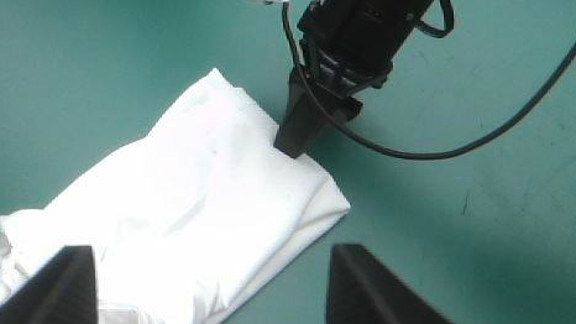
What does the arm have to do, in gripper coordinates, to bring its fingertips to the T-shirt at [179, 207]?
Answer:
You'd move 23 millimeters to the left, 154 millimeters down and 320 millimeters forward.
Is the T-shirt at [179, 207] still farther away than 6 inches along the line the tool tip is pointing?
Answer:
Yes.
